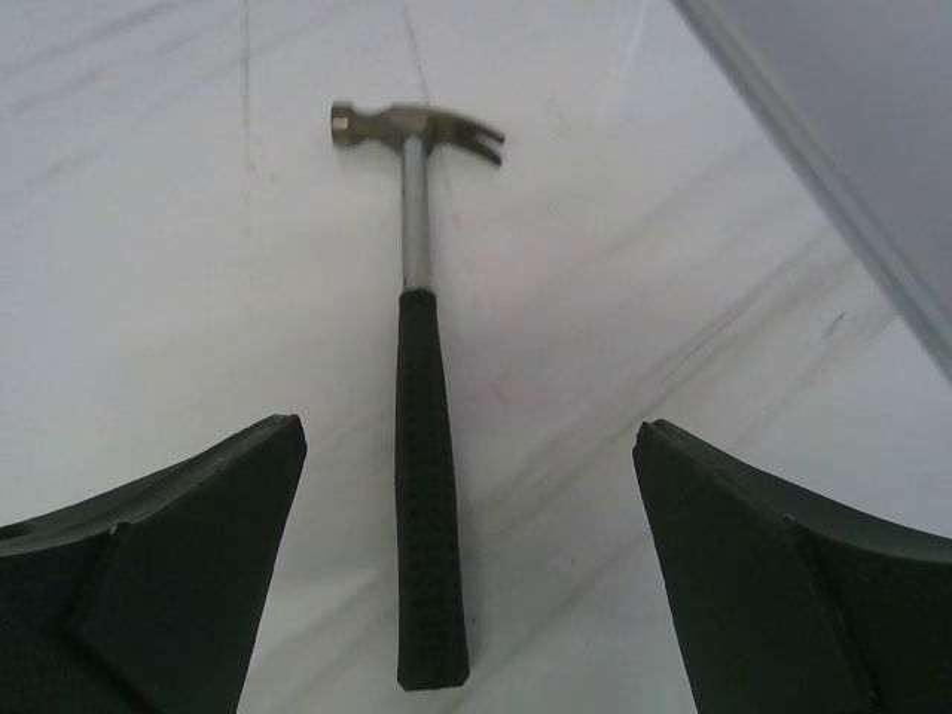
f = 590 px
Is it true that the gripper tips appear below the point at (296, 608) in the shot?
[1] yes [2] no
[2] no
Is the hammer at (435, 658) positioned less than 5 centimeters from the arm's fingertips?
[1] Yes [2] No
[2] No
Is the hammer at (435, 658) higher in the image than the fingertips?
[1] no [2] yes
[1] no
